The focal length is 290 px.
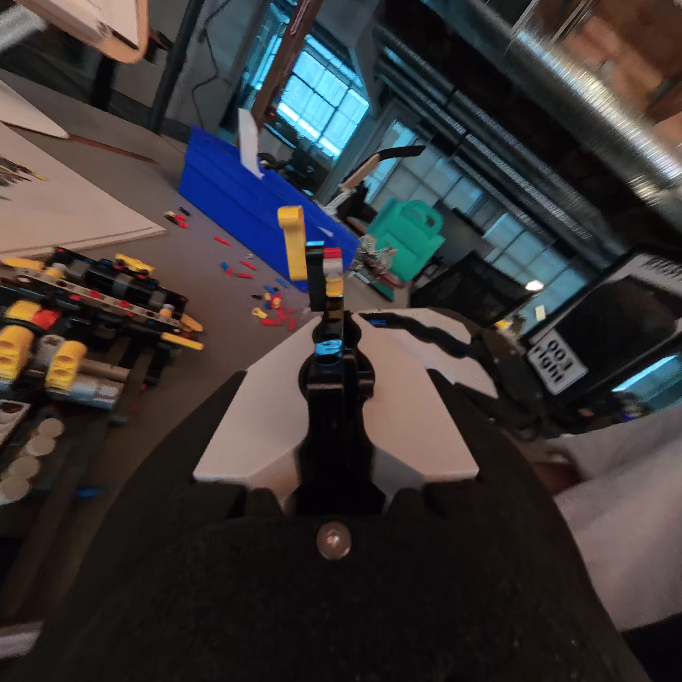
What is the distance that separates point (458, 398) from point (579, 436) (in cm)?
31.9

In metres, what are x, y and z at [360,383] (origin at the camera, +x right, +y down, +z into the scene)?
(0.006, 0.012, 0.083)

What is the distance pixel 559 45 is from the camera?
2.476m

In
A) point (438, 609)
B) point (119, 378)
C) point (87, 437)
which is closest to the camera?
point (438, 609)

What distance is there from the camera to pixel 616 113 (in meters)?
2.541

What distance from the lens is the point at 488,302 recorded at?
1.193m

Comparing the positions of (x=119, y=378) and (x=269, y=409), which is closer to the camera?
(x=269, y=409)

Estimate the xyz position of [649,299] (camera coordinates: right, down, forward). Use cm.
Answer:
(17.5, -2.3, 16.2)

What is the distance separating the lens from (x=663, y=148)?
254.7 cm

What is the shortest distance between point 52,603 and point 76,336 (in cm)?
11.2

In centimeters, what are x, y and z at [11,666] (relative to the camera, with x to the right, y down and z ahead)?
(-10.4, 10.3, 9.1)

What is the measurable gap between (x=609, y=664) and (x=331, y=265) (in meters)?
0.118

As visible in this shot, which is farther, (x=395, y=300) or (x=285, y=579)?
(x=395, y=300)

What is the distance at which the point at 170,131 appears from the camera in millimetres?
3704

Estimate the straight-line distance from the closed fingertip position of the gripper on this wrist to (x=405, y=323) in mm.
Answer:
44

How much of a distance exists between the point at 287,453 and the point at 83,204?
1.216 ft

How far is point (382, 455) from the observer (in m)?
0.069

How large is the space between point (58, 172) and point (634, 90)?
4.763 meters

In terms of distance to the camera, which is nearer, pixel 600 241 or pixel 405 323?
pixel 405 323

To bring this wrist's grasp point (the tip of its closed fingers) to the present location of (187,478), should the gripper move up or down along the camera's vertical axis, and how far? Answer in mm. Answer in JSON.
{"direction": "down", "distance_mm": 45}

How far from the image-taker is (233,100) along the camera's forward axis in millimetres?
4993

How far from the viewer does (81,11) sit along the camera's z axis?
0.290m

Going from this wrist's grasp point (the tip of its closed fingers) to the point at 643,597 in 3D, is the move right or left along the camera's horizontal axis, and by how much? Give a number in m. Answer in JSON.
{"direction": "right", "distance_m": 0.201}

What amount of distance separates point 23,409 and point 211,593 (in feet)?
0.375

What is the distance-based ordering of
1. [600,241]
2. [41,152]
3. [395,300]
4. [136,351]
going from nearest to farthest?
1. [136,351]
2. [41,152]
3. [395,300]
4. [600,241]

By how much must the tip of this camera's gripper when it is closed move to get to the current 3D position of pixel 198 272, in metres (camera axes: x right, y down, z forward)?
(-0.165, -0.064, 0.177)

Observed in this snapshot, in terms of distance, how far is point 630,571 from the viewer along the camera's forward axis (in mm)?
198
